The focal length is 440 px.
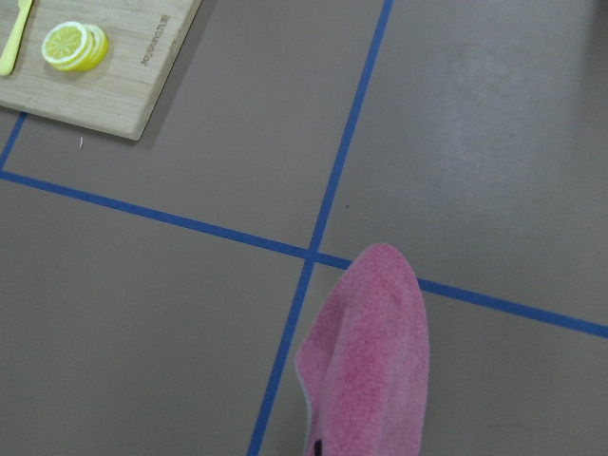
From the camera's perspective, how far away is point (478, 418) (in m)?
0.360

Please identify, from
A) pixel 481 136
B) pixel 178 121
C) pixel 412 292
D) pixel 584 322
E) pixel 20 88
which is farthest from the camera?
pixel 20 88

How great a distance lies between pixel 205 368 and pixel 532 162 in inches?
14.27

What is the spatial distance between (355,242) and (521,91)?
0.222 m

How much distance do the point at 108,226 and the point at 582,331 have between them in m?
0.463

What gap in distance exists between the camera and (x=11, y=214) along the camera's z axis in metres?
0.498

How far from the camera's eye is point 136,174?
0.483 m

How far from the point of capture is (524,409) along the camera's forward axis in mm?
356

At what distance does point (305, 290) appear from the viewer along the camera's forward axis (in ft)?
1.364

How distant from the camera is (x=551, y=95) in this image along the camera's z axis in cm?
42.7

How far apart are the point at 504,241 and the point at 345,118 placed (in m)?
0.198

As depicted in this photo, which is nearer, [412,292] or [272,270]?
[412,292]

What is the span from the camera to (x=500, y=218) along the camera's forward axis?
15.86 inches

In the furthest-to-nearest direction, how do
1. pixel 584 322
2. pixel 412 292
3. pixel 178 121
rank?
pixel 178 121 > pixel 584 322 > pixel 412 292

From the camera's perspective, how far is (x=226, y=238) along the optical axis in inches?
17.49

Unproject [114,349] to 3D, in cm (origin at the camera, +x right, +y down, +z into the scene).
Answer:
(-18.8, 12.1, 43.3)

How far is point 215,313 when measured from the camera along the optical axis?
42.5 centimetres

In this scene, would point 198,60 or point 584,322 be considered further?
point 198,60

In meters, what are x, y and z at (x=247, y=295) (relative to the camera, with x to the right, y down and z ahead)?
(-0.056, 0.067, 0.424)

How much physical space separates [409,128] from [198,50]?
26.5 centimetres

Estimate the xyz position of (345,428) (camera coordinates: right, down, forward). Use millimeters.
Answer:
(14, 72, 157)

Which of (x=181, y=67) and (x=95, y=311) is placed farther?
(x=181, y=67)

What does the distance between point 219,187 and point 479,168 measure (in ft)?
0.852
